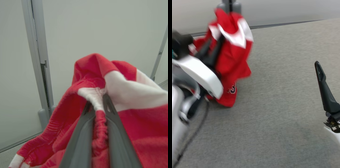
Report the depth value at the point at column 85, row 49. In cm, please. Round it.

64 centimeters

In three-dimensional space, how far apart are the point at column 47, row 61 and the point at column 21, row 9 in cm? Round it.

22 centimeters

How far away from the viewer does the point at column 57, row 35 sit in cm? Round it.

54 centimeters

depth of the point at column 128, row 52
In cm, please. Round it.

78 centimeters

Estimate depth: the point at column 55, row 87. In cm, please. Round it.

65 centimeters

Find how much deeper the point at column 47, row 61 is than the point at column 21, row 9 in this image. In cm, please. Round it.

13 centimeters

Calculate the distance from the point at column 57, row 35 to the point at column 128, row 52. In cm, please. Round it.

49 centimeters

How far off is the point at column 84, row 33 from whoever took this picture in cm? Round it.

60 centimeters

